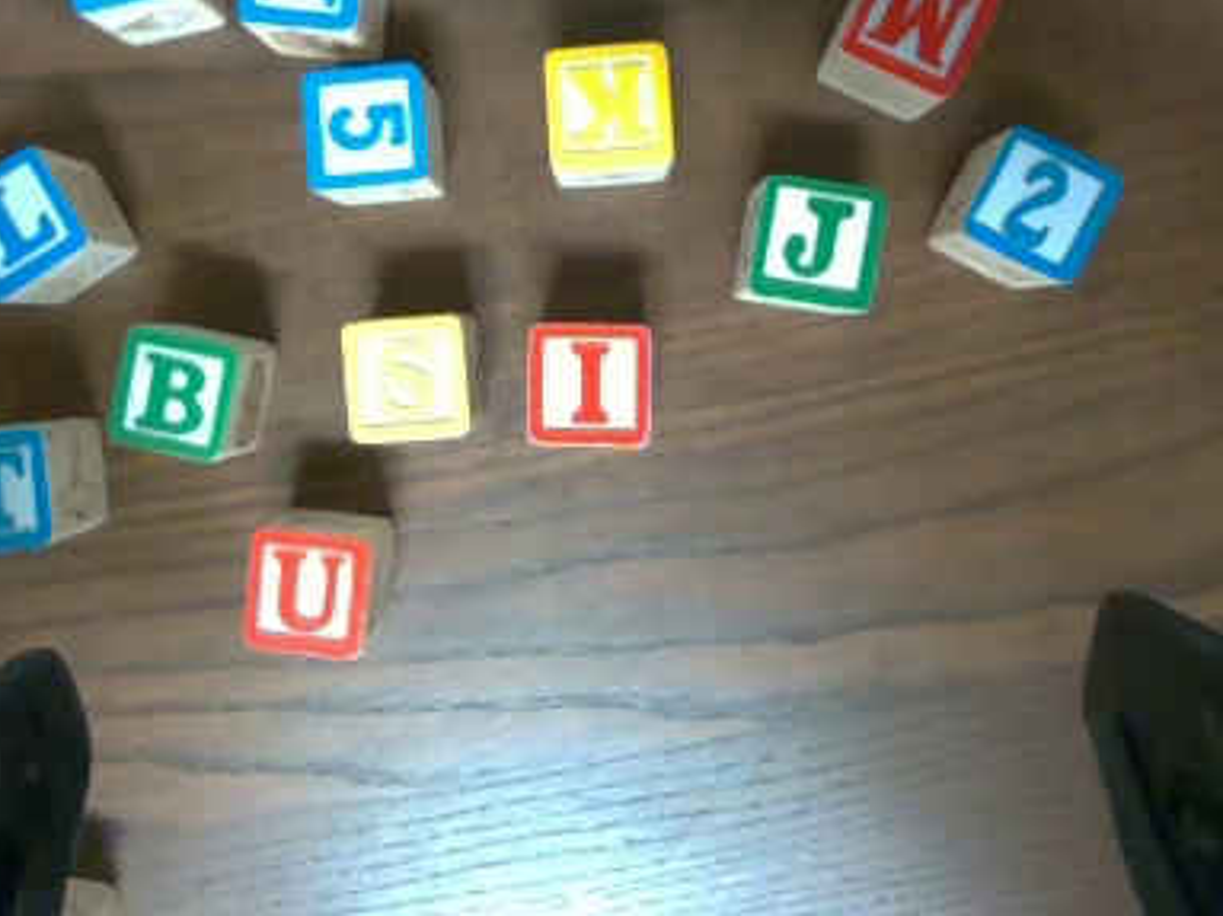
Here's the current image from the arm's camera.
<question>How wide must the gripper open to fit around the yellow block at 410,355 (mm)? No need to be exact.</question>
<answer>33</answer>
<question>Using depth, how far is the yellow block at 410,355 from the yellow-edged block at 608,81 (mm)? No need to be exact.</question>
<answer>83</answer>
<question>At what distance from the camera does the yellow block at 410,355 appear (mm)? No need to be exact.</question>
<answer>257</answer>
<question>Give me the depth of the yellow-edged block at 608,81. Give it in mm. No need to be exact.</question>
<answer>254</answer>
<question>Does the width of the yellow-edged block at 608,81 exceed 10 mm? Write 1 for yes and 0 for no.</question>
<answer>1</answer>
